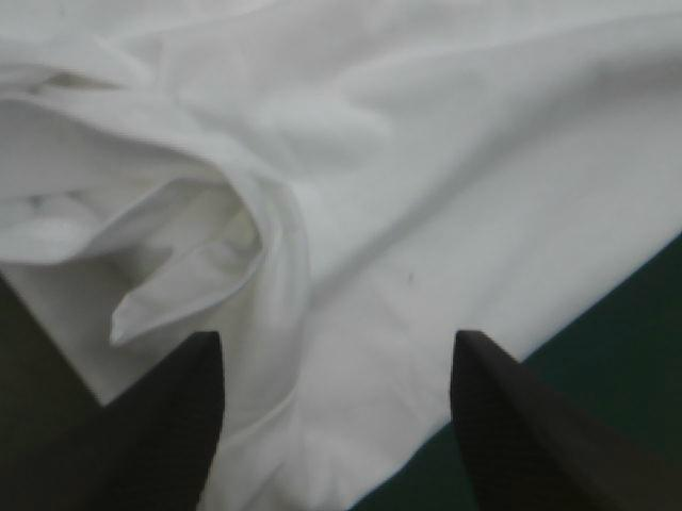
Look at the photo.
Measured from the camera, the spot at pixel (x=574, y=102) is 9.3in away.
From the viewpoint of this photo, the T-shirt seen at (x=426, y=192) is 8.9in away.
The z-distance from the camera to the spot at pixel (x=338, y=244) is 8.4in.
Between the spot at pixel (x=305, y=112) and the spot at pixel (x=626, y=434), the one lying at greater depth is the spot at pixel (x=626, y=434).
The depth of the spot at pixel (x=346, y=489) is 8.9in.
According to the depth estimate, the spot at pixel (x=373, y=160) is 8.7in from the camera.
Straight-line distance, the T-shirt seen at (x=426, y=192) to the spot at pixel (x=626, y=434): 6.1in.
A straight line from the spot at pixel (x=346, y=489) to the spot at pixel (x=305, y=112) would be 6.3in long.
